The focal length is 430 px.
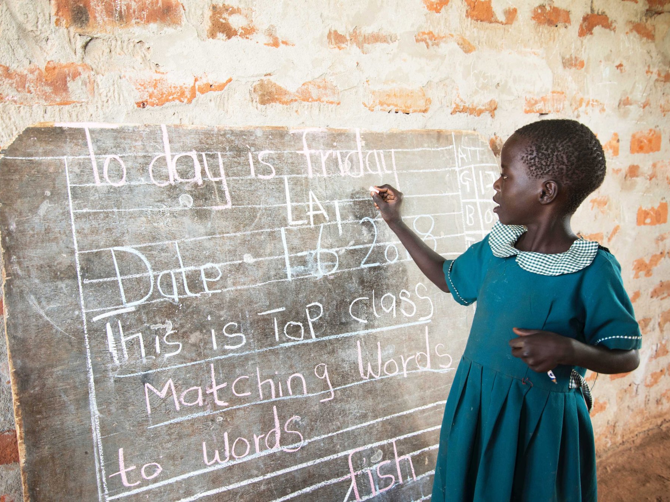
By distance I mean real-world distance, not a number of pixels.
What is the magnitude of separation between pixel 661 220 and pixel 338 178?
5.87 ft

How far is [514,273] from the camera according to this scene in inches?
43.3

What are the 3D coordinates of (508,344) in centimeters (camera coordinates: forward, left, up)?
(111, -45, -24)

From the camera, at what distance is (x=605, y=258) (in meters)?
1.03

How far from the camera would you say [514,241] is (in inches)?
45.6

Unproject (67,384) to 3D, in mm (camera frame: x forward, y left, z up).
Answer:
(1102, 673, -335)

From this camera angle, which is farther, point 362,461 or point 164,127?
point 362,461

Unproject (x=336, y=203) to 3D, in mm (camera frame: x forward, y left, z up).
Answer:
(1376, -7, 151)

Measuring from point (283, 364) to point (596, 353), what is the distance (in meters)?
0.84

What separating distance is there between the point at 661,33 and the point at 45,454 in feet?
9.29

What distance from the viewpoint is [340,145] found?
4.54 ft

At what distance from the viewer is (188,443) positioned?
1226 millimetres

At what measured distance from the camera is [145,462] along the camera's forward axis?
3.88ft

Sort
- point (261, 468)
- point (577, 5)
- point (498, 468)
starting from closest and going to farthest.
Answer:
point (498, 468)
point (261, 468)
point (577, 5)

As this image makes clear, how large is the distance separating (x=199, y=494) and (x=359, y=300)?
2.40ft

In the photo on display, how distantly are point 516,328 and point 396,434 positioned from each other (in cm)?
69

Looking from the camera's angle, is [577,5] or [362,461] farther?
[577,5]

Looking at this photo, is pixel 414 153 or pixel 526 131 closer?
pixel 526 131

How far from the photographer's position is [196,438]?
123 centimetres

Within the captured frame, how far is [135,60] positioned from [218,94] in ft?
0.73

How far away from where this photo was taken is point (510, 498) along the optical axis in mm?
1079

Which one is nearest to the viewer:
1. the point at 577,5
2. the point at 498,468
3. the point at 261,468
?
the point at 498,468

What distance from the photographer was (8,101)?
105 centimetres
